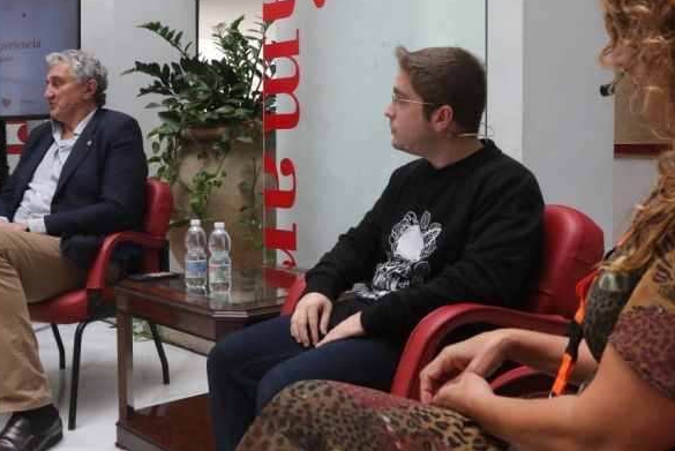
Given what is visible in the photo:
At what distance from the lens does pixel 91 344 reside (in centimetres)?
408

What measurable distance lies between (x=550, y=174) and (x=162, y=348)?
1.71 metres

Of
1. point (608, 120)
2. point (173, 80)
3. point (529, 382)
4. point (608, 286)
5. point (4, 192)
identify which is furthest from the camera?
point (173, 80)

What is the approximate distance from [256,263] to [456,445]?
2.88m

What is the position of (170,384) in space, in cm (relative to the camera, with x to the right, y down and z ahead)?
(-68, 65, 339)

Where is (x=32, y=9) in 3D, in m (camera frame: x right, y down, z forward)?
(-1.63, -1.15, 4.32)

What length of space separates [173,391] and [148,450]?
727mm

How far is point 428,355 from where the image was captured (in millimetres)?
1683

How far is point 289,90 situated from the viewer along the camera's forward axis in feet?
10.7

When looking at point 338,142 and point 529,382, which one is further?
point 338,142

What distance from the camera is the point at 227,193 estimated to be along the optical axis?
13.1ft

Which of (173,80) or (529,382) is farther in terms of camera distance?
(173,80)

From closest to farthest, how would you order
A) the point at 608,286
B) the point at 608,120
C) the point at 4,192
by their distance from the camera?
the point at 608,286
the point at 608,120
the point at 4,192

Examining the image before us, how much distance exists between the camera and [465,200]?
1.90 meters

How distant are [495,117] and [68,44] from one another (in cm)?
262

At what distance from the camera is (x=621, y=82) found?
42.5 inches

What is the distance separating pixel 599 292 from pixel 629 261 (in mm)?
73

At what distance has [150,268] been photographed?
10.1 ft

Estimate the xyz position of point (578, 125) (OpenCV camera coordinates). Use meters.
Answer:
(0.76, -0.32, 2.64)

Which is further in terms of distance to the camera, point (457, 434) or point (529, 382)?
point (529, 382)

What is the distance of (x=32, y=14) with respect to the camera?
432 centimetres

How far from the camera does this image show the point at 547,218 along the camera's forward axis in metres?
1.94

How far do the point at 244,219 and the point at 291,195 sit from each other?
75 cm
